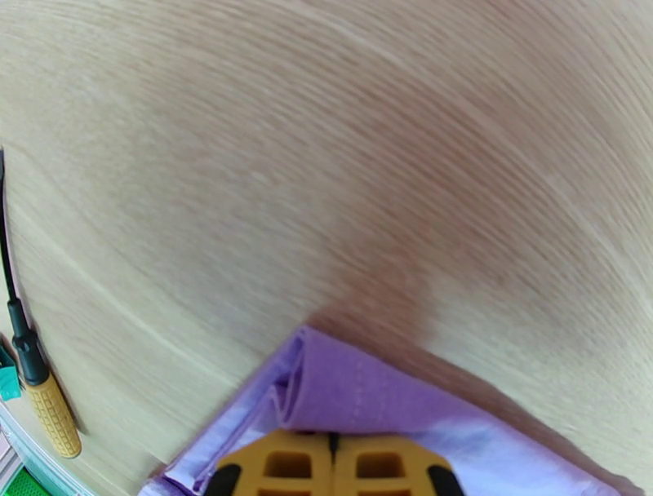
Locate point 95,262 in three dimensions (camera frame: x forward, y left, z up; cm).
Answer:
(8.6, 7.2, -0.2)

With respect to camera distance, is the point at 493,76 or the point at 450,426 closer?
the point at 493,76

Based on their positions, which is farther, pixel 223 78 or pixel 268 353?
pixel 268 353

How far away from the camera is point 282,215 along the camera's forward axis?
0.073m

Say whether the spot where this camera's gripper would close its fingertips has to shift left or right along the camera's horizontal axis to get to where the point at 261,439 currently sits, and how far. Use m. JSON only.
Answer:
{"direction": "left", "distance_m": 0.019}

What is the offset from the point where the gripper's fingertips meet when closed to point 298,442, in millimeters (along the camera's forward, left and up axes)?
(-20, 10, 5)

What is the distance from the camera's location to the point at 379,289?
76 mm

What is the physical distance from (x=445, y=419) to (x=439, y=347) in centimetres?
2.1

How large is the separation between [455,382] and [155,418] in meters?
0.109

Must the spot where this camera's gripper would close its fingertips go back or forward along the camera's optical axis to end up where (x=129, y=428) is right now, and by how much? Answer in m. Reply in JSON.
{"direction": "forward", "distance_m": 0.027}

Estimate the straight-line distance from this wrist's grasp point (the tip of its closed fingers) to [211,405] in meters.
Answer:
0.042

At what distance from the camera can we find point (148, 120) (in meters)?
0.069

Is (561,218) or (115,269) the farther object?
(115,269)

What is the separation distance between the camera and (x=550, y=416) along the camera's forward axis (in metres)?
0.084

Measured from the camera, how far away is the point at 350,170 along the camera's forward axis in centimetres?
6.7

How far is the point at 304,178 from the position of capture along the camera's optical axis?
6.9 centimetres

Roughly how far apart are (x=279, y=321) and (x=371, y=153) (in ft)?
0.147

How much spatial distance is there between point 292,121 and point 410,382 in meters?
0.066

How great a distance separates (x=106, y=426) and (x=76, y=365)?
3.9 cm

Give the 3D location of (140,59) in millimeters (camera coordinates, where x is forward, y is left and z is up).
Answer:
(63, 47, 48)

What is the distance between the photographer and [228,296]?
0.082 metres

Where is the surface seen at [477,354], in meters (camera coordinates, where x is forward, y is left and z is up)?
(0.078, -0.037, -0.025)

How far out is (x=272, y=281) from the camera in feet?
0.259

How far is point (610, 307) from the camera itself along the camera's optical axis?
68 mm
